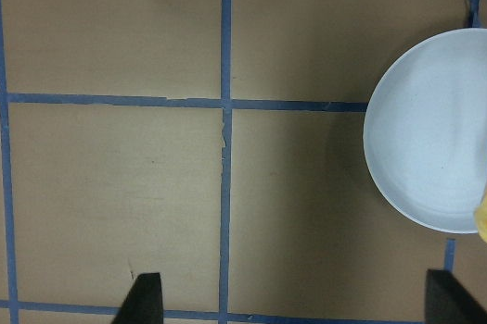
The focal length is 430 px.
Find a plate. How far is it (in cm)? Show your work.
Location: (433, 105)
Edge pixels: (404, 214), (475, 29)
Size in the image = sqrt((475 - 404)^2 + (214 - 29)^2) = 198 px
Actual size: about 18.8 cm
Depth = focal length * actual size / size in the image = 430 * 18.8 / 198 = 40.8 cm
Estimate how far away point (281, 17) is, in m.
0.430
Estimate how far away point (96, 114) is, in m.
0.453
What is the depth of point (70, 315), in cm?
48.7
